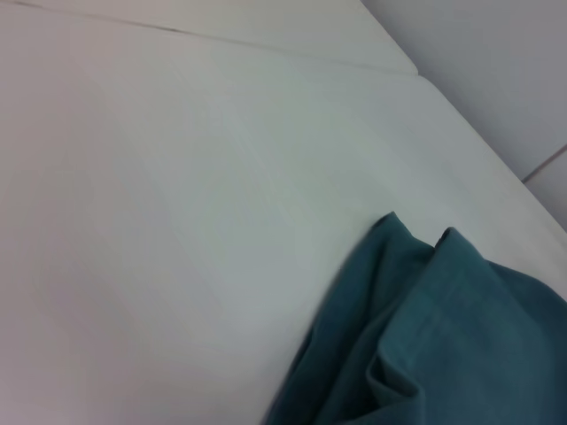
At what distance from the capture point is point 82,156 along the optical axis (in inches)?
10.58

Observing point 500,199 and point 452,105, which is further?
point 452,105

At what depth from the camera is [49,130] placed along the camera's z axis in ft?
0.88

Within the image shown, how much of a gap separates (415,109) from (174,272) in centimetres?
46.6

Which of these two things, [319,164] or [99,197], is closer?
[99,197]

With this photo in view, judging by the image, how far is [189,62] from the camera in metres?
0.39

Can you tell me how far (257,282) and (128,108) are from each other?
0.417ft

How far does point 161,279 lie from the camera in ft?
0.82

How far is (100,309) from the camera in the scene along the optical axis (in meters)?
0.22

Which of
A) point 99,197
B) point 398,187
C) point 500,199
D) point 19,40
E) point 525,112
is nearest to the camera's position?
point 99,197

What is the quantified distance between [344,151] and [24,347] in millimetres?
314

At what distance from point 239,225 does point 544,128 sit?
565 mm

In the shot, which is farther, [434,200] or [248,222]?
[434,200]

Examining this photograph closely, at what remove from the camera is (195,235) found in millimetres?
281

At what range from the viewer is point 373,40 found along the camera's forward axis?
28.59 inches

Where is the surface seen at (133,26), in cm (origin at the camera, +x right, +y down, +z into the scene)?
(-10.0, -13.1, 37.6)

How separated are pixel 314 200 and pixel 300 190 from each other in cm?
1.2

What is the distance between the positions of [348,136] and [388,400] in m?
0.26

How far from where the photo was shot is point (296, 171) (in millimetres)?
384

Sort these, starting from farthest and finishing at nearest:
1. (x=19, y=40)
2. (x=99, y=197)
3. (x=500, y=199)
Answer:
(x=500, y=199) > (x=19, y=40) > (x=99, y=197)

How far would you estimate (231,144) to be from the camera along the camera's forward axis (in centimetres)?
35.5

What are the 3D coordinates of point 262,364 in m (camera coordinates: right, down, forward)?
(-0.007, 0.069, 0.252)

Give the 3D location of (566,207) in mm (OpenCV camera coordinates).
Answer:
(380, -11, 717)
